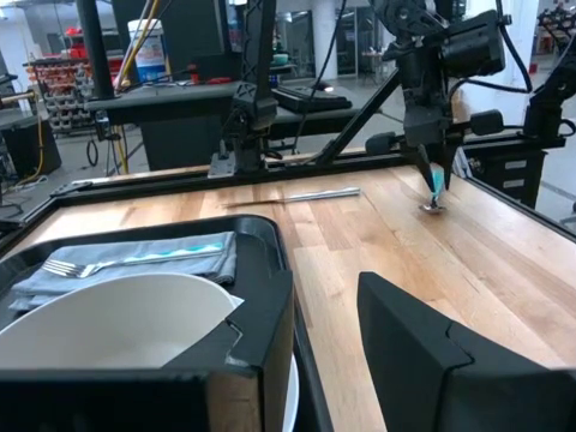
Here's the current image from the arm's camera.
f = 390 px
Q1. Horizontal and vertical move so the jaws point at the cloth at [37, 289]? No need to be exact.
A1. Left: 0.29 metres and down: 0.16 metres.

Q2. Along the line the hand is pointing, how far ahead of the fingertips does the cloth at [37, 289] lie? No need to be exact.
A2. Approximately 0.28 metres.

